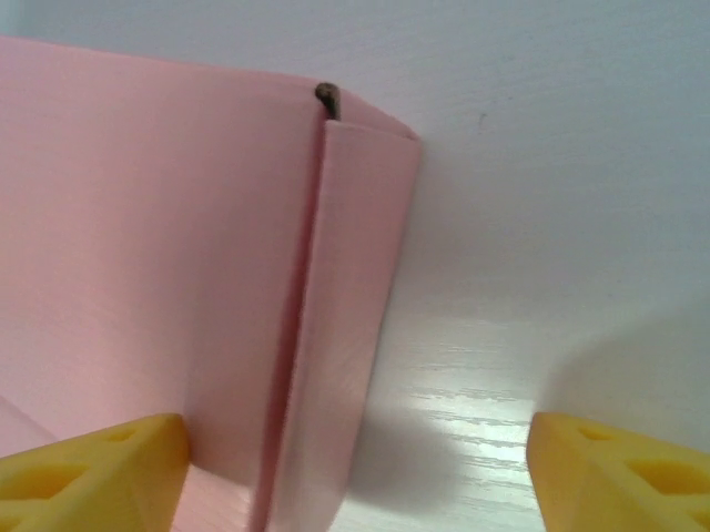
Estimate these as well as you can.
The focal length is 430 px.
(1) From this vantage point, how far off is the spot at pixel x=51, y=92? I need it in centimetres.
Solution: 9.4 cm
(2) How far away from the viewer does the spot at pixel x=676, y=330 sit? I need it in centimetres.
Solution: 8.0 cm
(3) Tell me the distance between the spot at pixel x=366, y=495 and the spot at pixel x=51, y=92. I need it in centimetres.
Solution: 12.7 cm
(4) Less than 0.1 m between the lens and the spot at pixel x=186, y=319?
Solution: yes
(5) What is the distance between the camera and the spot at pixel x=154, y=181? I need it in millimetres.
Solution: 81 mm
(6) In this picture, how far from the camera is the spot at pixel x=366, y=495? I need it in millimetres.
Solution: 121 mm
